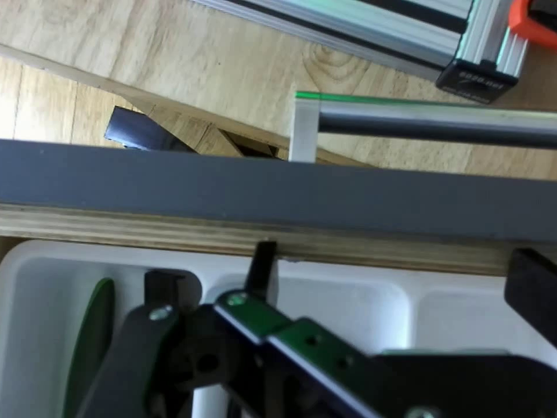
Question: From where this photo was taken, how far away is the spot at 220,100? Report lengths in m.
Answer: About 0.283 m.

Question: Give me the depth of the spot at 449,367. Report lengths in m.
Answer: About 0.090 m.

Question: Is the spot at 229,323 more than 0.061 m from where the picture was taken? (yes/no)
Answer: Yes.

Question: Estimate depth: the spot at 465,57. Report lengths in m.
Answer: About 0.240 m.

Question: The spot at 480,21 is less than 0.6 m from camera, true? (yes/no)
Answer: Yes.

